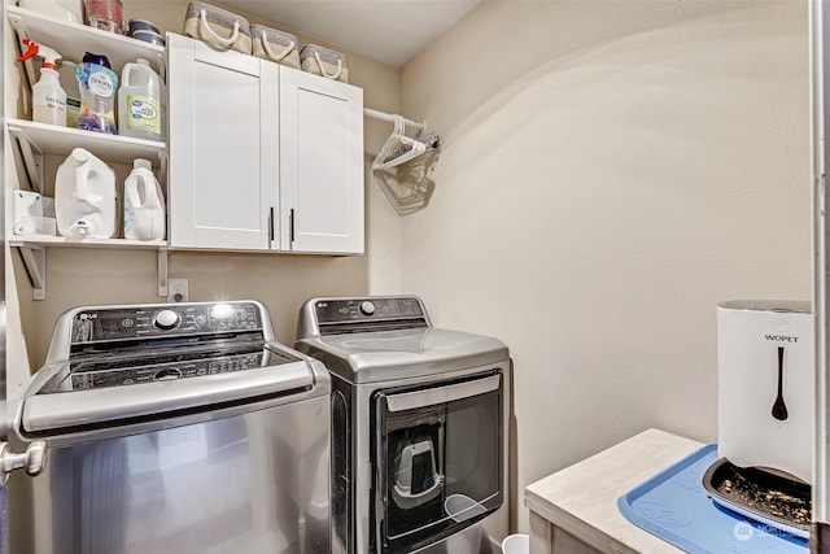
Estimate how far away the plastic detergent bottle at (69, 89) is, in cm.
154.3
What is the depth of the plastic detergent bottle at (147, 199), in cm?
149.3
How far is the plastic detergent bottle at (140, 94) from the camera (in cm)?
149.3
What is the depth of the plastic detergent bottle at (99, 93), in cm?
142.8
